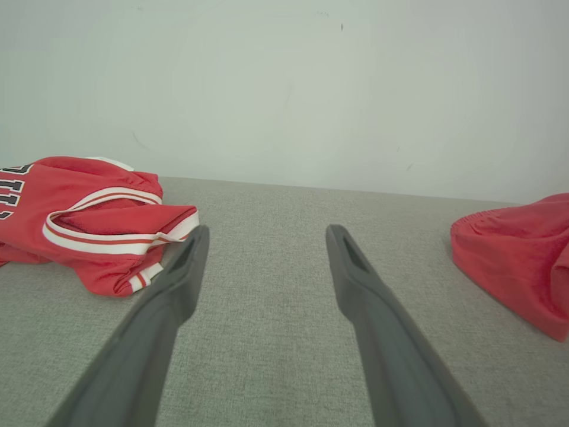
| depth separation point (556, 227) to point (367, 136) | 36 centimetres |
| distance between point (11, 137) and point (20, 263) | 55 centimetres |
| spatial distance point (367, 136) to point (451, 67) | 19 centimetres |
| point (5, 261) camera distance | 26 centimetres |
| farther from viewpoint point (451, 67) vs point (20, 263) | point (451, 67) |
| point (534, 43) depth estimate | 53 centimetres |
